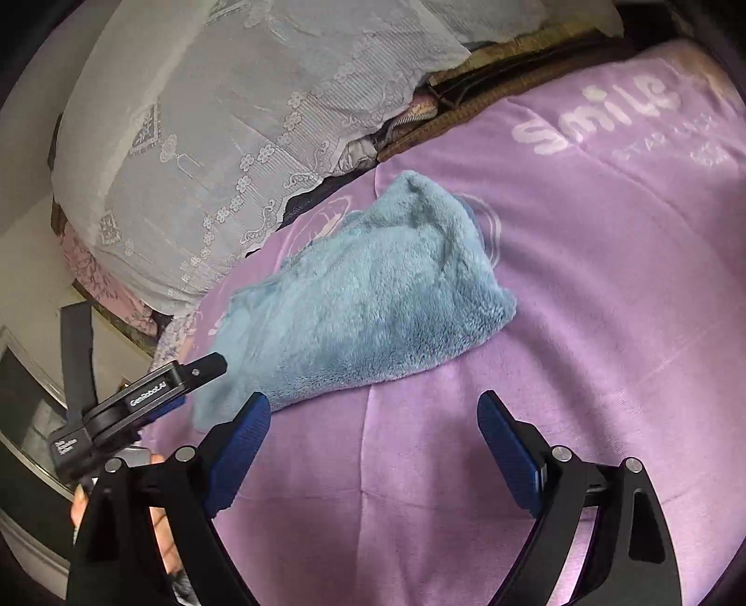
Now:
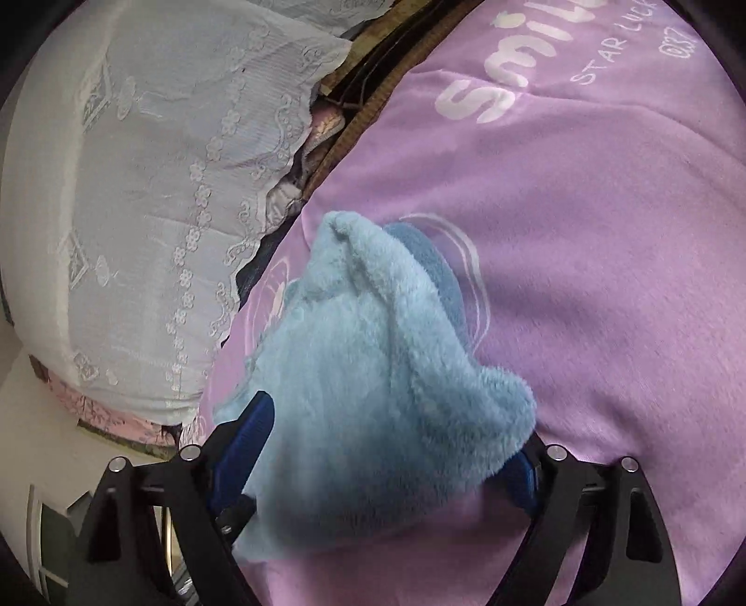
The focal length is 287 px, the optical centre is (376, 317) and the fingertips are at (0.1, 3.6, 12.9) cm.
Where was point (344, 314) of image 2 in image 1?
[406, 232]
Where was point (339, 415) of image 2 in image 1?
[391, 280]
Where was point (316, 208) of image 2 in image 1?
[392, 167]
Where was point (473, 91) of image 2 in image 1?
[542, 130]
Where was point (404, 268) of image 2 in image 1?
[463, 217]
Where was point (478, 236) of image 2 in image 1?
[506, 220]
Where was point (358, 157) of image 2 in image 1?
[441, 143]
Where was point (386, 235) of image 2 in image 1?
[453, 198]
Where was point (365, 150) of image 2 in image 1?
[448, 140]
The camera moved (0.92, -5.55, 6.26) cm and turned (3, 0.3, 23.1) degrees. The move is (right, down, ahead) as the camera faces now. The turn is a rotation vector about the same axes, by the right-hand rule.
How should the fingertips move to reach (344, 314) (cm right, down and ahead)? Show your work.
In image 1: (406, 232)
Lens distortion: small
Corrected for the turn = (406, 232) rotated by (-3, -0.3, -23.1) degrees = (372, 243)
Parallax in y = 243 - 314 = -71 px
Pixels from centre = 243 - 317 = -74 px
Depth = (focal length * move down - pixels from centre * move ahead) / parallax = (287 * (-5.55) - (-74) * 6.26) / (-71) = (-1592.85 - (-463.24)) / (-71) = -1129.61 / (-71) = 15.9 cm
Right of the camera = (x - centre x) * depth / focal length = (344 - 376) * 15.9 / 287 = -1.8 cm
Down from the camera = (y - centre y) * depth / focal length = (314 - 317) * 15.9 / 287 = -0.2 cm
Offset = (right, down, depth) - fingertips = (-1.8, -0.2, 15.9) - (0.1, 3.6, 12.9) = (-1.9, -3.8, 3.0) cm
Is that point where the fingertips would close? no
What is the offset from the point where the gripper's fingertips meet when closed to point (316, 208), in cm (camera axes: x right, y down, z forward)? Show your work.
In image 1: (392, 167)
Lens distortion: too large to triangulate
Depth ~ 31.2 cm
Right of the camera ~ -6.9 cm
Down from the camera ~ -12.8 cm
Offset = (right, down, depth) - fingertips = (-6.9, -12.8, 31.2) - (0.1, 3.6, 12.9) = (-7.0, -16.4, 18.3) cm
Is that point where the fingertips would close? no
